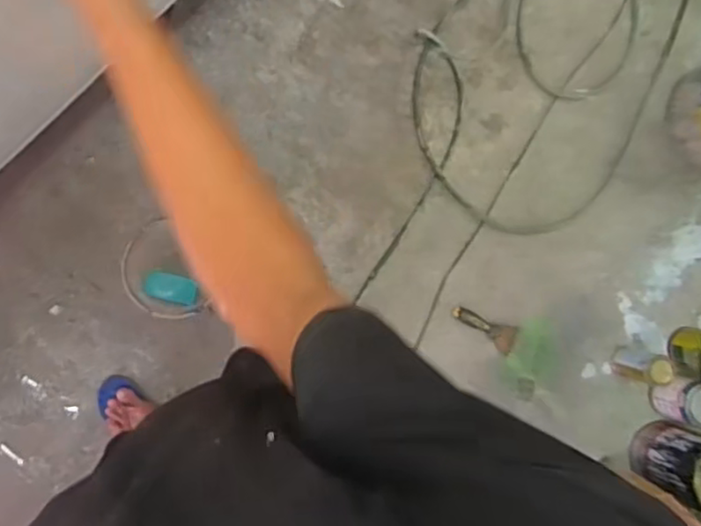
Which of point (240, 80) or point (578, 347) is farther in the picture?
point (578, 347)

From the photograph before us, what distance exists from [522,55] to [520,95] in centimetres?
12.6

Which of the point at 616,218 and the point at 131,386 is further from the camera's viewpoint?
the point at 616,218

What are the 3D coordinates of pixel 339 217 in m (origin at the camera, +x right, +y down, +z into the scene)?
(-0.029, -0.111, 1.560)

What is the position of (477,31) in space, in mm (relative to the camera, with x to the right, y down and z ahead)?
(298, -549, 1556)

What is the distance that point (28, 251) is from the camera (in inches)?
56.44

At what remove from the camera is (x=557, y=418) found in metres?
1.64

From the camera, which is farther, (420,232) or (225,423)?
(420,232)

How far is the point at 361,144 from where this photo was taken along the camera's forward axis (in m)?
1.58

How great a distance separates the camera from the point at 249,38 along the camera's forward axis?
1.52 metres

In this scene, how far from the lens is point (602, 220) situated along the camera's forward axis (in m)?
1.74

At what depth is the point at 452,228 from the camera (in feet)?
5.39

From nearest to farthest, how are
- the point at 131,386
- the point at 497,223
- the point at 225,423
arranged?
the point at 225,423 → the point at 131,386 → the point at 497,223

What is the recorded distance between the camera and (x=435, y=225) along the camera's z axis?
1.63m

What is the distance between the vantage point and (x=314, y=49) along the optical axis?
155.5 cm

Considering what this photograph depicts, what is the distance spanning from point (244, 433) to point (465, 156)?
1320 mm

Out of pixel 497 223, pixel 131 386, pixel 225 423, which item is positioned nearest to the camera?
pixel 225 423

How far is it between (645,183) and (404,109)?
677 millimetres

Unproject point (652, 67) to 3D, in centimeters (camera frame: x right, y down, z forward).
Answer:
(78.5, -51.6, 178.0)

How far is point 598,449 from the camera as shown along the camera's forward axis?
1.72 metres

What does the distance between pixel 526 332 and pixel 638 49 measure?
0.79 m

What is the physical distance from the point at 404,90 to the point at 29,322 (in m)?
1.04

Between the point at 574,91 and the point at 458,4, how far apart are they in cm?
40.0
